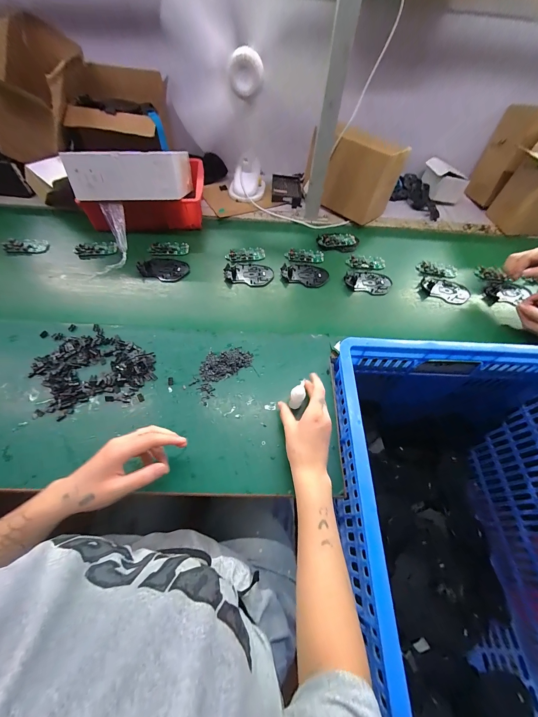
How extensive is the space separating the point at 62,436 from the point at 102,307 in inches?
11.16

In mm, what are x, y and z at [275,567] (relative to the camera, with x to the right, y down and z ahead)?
(12, 366, 468)

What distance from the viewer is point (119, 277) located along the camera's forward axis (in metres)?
0.620

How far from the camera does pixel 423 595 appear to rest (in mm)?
567

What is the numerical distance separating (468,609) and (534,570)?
15.9cm

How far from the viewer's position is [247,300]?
1.998 ft

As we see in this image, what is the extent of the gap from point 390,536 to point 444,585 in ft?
0.505

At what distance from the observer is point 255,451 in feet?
1.422

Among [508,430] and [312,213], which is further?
[312,213]

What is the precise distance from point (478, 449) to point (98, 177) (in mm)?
1141

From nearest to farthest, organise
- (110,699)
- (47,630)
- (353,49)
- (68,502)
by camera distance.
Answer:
(110,699) → (47,630) → (68,502) → (353,49)

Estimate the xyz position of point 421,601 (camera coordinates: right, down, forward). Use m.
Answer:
(0.319, 0.509, 0.560)

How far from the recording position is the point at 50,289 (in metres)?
0.596

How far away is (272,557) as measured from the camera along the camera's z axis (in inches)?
18.51

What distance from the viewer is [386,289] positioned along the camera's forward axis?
644 mm

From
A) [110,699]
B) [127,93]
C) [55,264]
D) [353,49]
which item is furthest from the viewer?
[127,93]

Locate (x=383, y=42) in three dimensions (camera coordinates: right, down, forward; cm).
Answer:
(23.7, -65.2, 55.0)

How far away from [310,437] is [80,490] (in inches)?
11.39

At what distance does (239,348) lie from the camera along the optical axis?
526mm

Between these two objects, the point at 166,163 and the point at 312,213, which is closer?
the point at 166,163

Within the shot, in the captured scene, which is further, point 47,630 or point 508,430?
point 508,430

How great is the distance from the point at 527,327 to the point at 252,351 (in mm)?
574

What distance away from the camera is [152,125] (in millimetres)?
675
